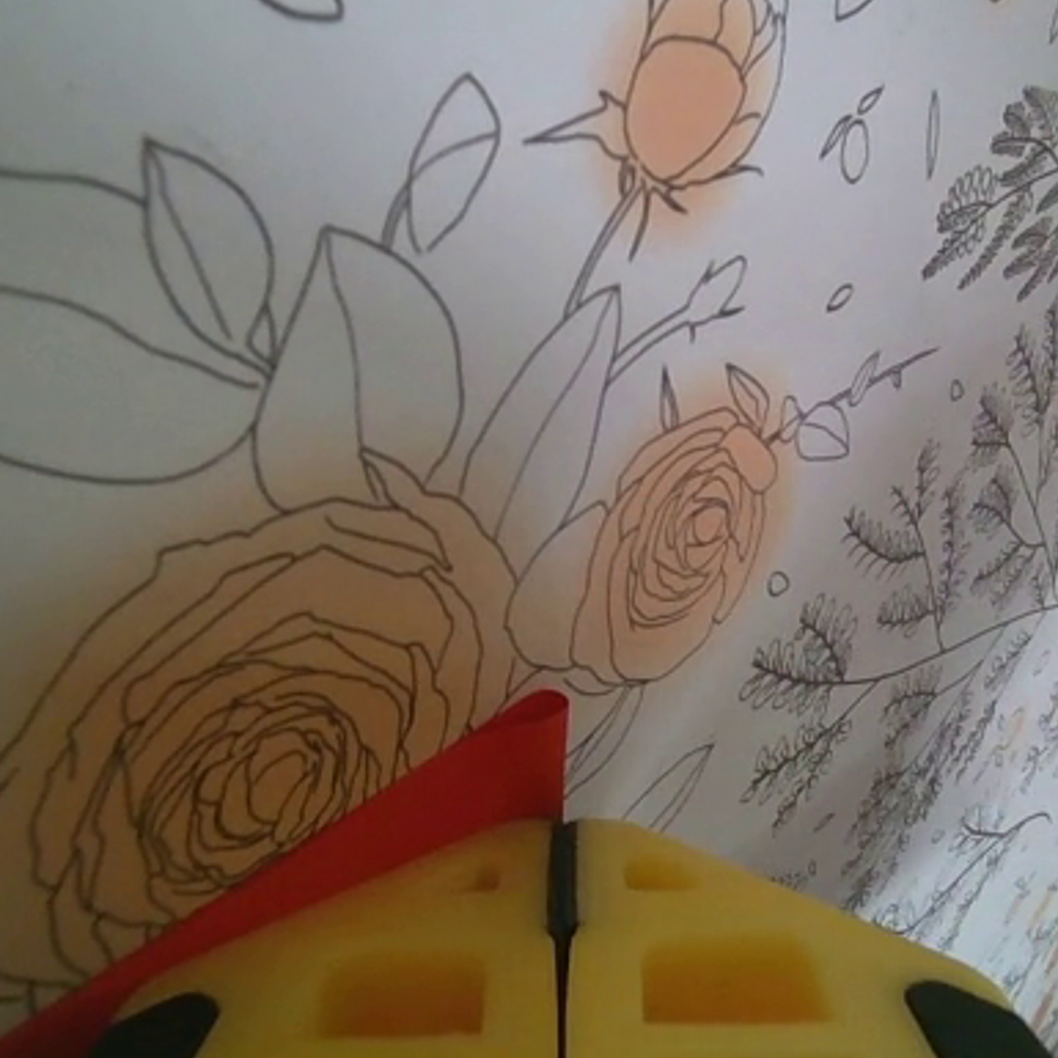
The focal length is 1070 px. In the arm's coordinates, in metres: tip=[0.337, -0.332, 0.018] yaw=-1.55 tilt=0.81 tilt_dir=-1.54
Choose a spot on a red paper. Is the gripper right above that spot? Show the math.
Red paper: pixel (496, 779)
Spot straight below the gripper: (540, 855)
Gap right in the picture ≈ -0.006 m
Gap up in the picture ≈ 0.013 m
Picture right, in the arm's axes = (cos(yaw), sin(yaw)) = (cos(-1.55), sin(-1.55)) = (0.021, -1.000)
Picture up, in the arm's axes = (-sin(yaw), cos(yaw)) = (1.000, 0.021)
Move = gap right × picture right + gap up × picture up = -0.006 × (0.021, -1.000) + 0.013 × (1.000, 0.021) = (0.013, 0.006) m
Goal = tip + move = (0.337, -0.332) + (0.013, 0.006) = (0.350, -0.326) m
Distance to move = √(0.013² + 0.006²) = 0.014 m
Lined up (within 0.02 m)? 0.014 < 0.02, so yes
